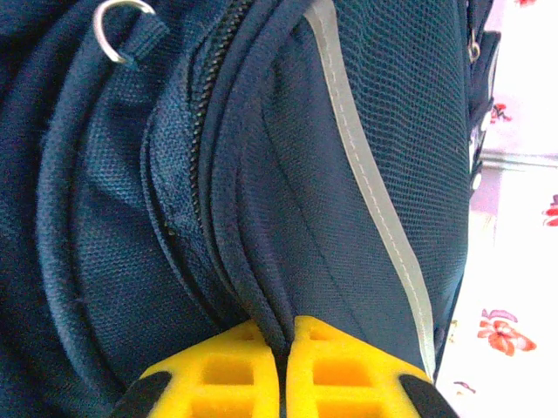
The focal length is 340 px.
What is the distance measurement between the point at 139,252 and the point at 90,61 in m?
0.043

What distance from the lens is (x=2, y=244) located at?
73 millimetres

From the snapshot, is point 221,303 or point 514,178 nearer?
point 221,303

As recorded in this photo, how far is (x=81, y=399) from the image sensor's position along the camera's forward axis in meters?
0.085

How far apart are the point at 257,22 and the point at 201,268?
5.4cm

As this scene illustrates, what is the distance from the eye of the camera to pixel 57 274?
2.95 inches

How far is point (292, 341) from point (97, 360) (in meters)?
0.047

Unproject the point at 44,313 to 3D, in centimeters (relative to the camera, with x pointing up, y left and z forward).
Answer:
(-2.4, 5.4, 7.8)

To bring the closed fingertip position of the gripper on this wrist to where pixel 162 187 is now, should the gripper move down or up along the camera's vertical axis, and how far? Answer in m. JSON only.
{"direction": "up", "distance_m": 0.034}

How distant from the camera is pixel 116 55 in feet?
0.235

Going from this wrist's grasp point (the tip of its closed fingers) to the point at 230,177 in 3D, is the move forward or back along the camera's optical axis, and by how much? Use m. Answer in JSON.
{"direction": "back", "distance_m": 0.027}

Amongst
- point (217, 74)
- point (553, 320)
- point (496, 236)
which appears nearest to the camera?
point (217, 74)

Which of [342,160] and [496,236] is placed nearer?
[342,160]

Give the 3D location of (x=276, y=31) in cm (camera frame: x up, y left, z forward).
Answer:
(3.7, 0.0, 7.1)

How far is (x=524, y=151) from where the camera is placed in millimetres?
716

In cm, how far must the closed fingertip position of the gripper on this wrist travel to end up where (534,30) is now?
54.0

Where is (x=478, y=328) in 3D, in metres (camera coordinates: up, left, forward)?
(-0.249, -0.414, 0.704)

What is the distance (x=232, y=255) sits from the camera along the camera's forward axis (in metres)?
0.070

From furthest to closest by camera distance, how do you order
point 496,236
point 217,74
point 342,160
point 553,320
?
point 496,236 > point 553,320 > point 342,160 > point 217,74

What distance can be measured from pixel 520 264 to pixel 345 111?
78.4 centimetres

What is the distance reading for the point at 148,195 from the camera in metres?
0.074

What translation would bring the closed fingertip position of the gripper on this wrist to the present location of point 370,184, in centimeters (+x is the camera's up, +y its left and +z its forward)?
(3.8, -2.8, 1.5)

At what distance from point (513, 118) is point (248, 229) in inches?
28.41

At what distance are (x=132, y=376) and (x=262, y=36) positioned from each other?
8.6 centimetres

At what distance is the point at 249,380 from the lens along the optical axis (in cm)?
6.7

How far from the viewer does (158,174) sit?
7.3 cm

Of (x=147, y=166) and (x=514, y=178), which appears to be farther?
(x=514, y=178)
